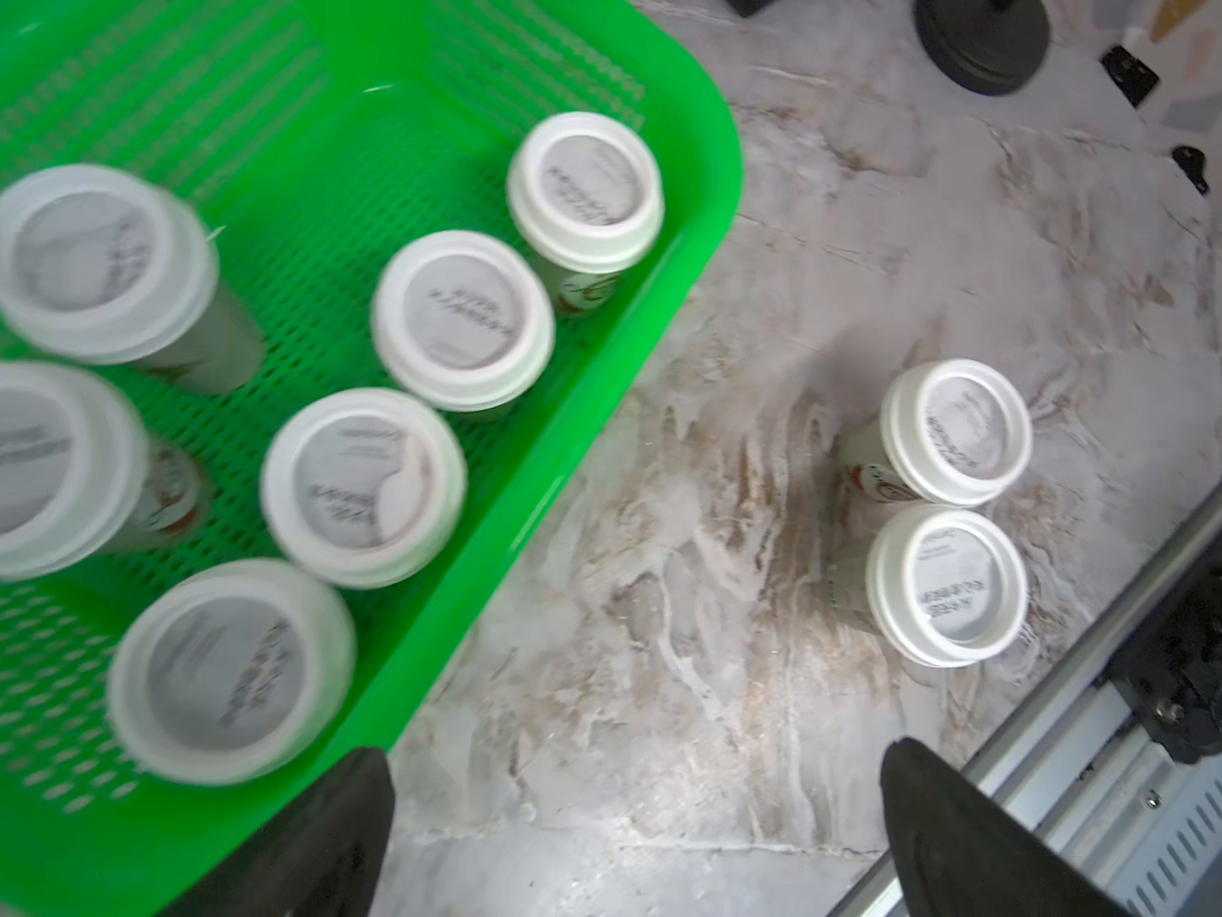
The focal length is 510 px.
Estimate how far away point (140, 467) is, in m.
0.188
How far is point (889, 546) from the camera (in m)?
0.240
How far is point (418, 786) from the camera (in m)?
0.249
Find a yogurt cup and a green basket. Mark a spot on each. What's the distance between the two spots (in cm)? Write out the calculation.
Yogurt cup: pixel (95, 265), depth ≈ 19.8 cm
Green basket: pixel (334, 122), depth ≈ 30.0 cm
Difference across the image ≈ 12.2 cm
Depth difference = 30.0 − 19.8 = 10.2 cm
Total distance = √(difference across the image² + depth difference²) = √(12.2² + 10.2²) = 15.9 cm
